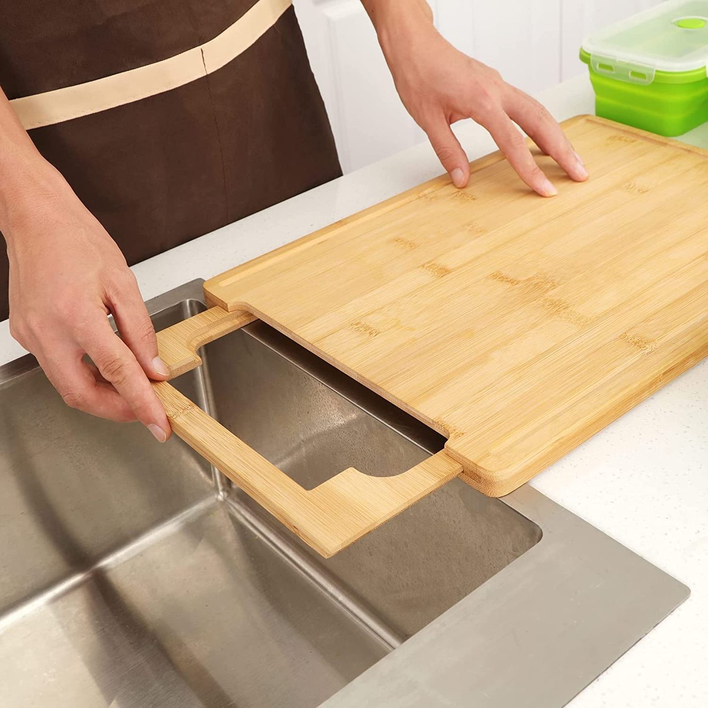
lens-to-container latch near column 622, row 69 distance: 127.4 centimeters.
point column 537, row 525/point column 141, row 255 closer to camera: Point column 537, row 525.
real distance point column 537, row 525 to the container latch near column 622, row 69: 55.8 centimeters.
point column 230, row 348 depth (from camera): 114.8 centimeters.
point column 237, row 402 depth (from camera): 116.8 centimeters.
measured distance point column 237, row 402 to point column 230, row 348: 5.0 centimeters.
